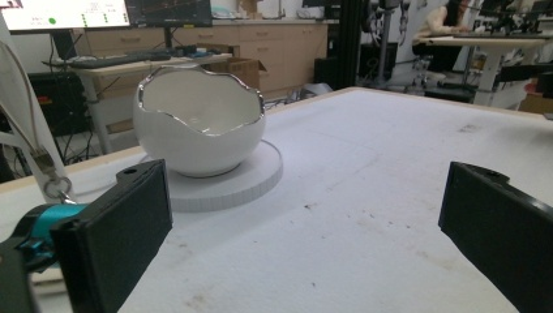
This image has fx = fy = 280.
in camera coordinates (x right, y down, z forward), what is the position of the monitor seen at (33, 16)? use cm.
(-105.3, -60.7, 121.7)
